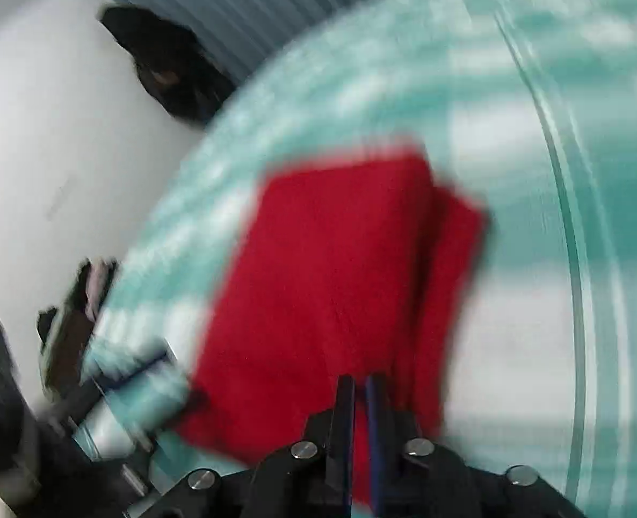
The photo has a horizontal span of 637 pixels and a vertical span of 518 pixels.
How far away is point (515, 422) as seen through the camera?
0.104 m

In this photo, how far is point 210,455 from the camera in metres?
0.187

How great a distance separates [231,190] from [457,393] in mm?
416

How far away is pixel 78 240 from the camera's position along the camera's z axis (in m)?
1.632

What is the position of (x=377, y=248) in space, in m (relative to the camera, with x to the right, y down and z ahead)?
(0.029, -0.005, 0.159)

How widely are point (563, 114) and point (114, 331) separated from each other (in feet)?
2.463

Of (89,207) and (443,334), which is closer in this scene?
(443,334)

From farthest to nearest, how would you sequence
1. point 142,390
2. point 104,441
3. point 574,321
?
1. point 104,441
2. point 142,390
3. point 574,321

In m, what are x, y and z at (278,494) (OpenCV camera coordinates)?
(-0.010, 0.049, 0.057)

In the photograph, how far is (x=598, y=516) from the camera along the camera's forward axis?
57 mm

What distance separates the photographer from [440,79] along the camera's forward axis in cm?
29.6

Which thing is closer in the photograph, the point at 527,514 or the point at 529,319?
the point at 527,514

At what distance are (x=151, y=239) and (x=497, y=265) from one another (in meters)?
0.745

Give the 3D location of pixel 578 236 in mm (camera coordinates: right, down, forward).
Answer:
(127, -16, 127)

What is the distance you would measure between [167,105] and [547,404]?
2620 millimetres

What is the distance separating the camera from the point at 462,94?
258mm

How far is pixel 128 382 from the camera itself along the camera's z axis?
0.617ft

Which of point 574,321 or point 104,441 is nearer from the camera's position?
point 574,321

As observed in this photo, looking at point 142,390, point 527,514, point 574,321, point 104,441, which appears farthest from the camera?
point 104,441

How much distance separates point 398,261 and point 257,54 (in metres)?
2.551

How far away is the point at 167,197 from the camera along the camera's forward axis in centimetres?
85.9

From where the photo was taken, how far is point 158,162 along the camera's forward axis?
2102 mm

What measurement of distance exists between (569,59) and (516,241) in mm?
220
